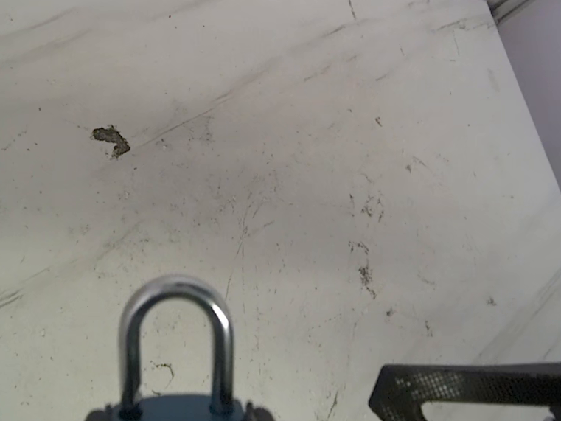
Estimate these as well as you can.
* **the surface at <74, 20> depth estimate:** 39.0 cm
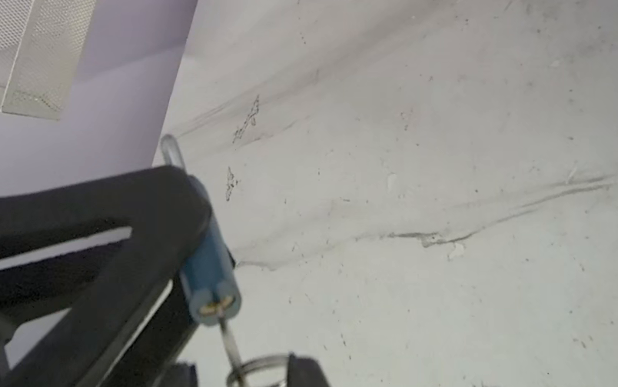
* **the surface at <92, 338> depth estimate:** 9.4 cm
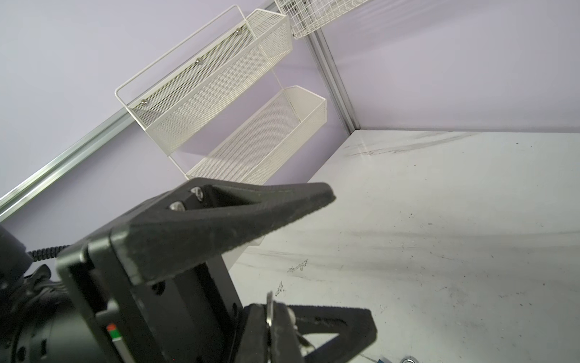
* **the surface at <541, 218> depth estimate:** 35.1 cm
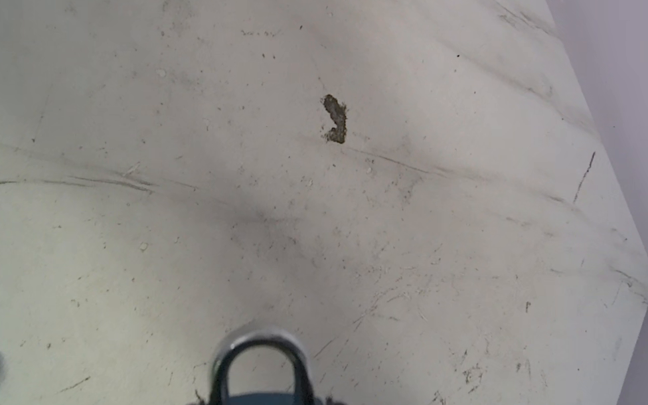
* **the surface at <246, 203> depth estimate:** 25.9 cm
